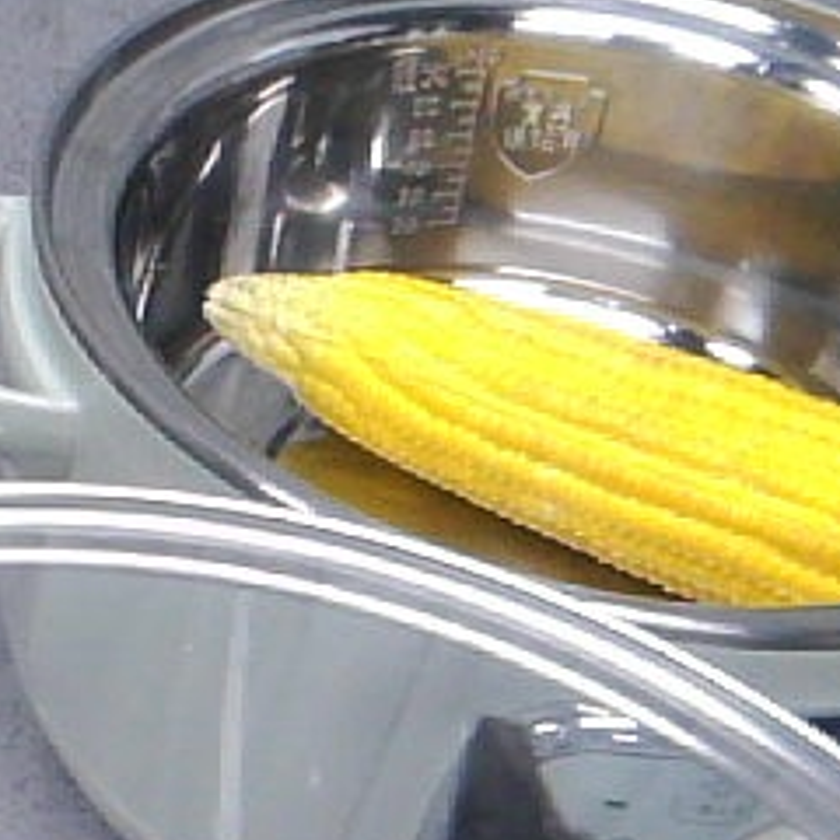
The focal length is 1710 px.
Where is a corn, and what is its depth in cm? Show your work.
Location: (729, 484)
Edge pixels: (562, 541), (629, 338)
Apparent span = √((629 - 562)² + (541 - 338)²) = 214 px
Real span ≈ 4.7 cm
Distance = focal length · real span / apparent span = 1710 · 4.7 / 214 = 37.6 cm
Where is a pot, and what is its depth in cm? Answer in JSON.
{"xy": [705, 155], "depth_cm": 43.2}
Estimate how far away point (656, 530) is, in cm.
36.4
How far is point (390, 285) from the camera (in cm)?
39.8
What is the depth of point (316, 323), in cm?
39.6
